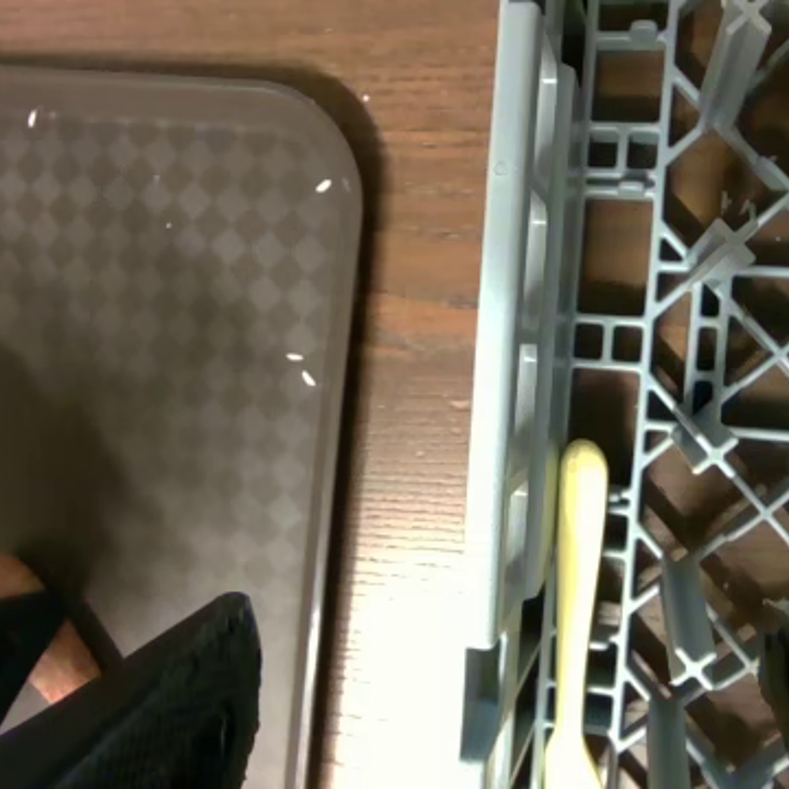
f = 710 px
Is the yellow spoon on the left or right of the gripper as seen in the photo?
right
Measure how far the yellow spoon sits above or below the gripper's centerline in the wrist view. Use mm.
down 157
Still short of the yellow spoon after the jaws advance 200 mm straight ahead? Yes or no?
No.
